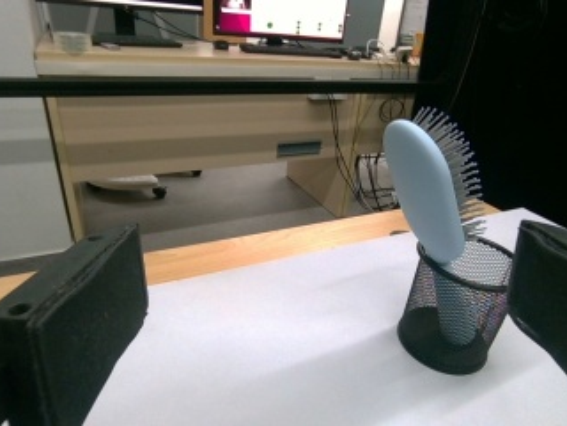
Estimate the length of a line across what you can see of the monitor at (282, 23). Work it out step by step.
Real size ≈ 59.7 cm
Edges: (213, 23), (344, 23)
Apparent size = 344 − 213 = 131 px
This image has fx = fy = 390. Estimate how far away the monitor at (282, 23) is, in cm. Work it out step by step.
Depth = focal length × real size ÷ apparent size = 390 × 59.7 ÷ 131 = 177.7 cm
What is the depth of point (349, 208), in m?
1.889
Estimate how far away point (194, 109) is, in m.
1.378
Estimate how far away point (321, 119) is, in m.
1.625
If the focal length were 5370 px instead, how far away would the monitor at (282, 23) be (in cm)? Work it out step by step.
Depth = focal length × real size ÷ apparent size = 5370 × 59.7 ÷ 131 = 2447.2 cm
